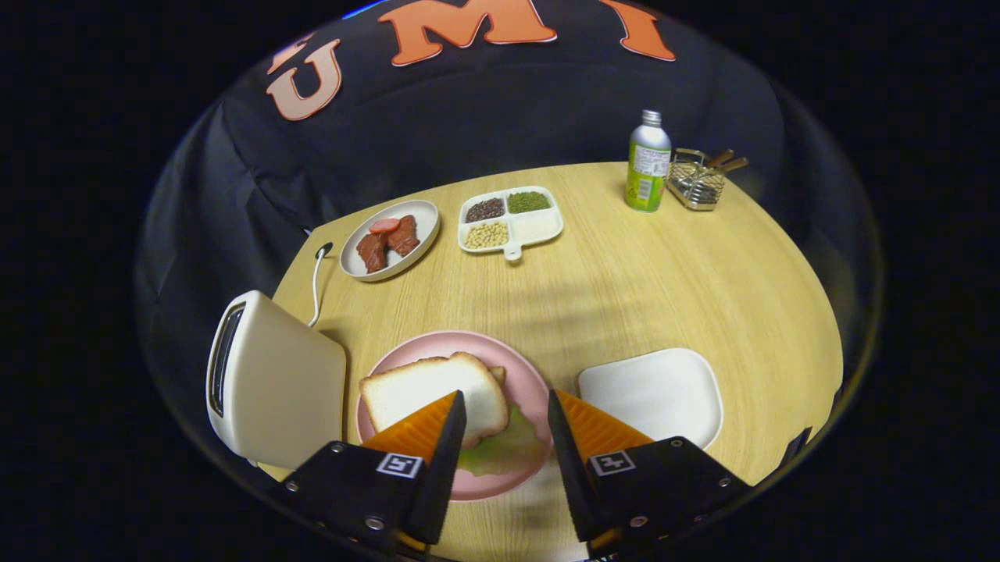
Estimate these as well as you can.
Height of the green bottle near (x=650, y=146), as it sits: 18.2 centimeters
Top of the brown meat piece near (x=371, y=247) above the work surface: 3.9 centimeters
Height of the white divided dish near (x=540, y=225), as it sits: 1.7 centimeters
